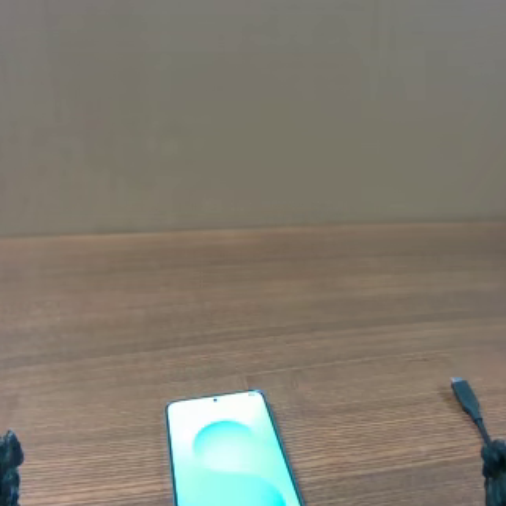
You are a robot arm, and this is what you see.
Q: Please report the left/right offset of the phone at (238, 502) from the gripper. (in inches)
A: 0.5 inches left.
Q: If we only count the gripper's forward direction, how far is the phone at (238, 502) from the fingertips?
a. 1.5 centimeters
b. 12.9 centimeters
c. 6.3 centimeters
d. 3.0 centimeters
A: b. 12.9 centimeters
